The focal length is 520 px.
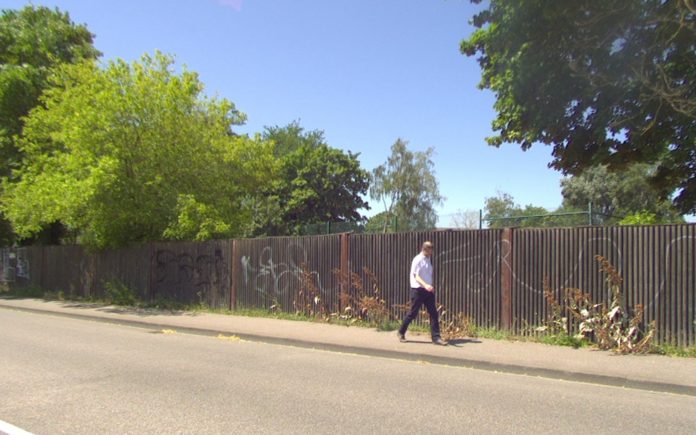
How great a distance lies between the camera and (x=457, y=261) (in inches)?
418

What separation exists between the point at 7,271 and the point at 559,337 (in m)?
24.4

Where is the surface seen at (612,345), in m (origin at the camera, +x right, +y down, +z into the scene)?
(4.38, 2.06, 8.44)

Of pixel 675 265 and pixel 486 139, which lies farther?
pixel 486 139

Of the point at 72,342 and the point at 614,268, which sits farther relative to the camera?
the point at 72,342

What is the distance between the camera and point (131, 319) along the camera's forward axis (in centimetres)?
1386

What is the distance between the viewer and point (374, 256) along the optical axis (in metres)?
11.8

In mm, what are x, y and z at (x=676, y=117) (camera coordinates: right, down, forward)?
(11541, -3400, 18177)

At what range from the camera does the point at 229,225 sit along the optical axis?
58.6ft

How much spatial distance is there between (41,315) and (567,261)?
50.3 ft

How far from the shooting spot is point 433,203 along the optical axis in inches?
3093

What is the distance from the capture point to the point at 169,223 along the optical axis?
54.5 feet

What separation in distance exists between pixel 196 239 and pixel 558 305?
35.5 feet

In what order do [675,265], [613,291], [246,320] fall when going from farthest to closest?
1. [246,320]
2. [613,291]
3. [675,265]

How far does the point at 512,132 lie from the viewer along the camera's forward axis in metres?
15.9

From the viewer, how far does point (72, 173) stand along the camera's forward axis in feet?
52.1

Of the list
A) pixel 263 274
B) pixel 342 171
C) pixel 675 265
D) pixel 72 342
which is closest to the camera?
pixel 675 265

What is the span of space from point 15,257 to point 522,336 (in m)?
22.8

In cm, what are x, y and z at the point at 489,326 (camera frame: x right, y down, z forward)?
(279, 209, 1012)

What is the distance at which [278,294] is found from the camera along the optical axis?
13667 millimetres

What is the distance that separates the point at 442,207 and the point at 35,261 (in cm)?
6311

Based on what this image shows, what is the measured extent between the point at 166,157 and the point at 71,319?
5.53 meters
